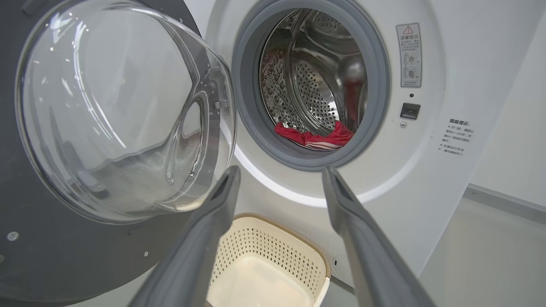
Between the drum at (312, 91) and the spot at (276, 213), the distance is 430 mm.
The estimated depth of the drum at (312, 91) from the camera is 721 mm.
The spot at (219, 67) lies at roughly 303 mm from the camera.
The spot at (178, 59) appears at a camera distance of 243 mm.
Straight-line distance, the spot at (476, 218) to the spot at (178, 59): 973 mm.
In camera coordinates, the spot at (178, 134) has a depth of 254 mm.
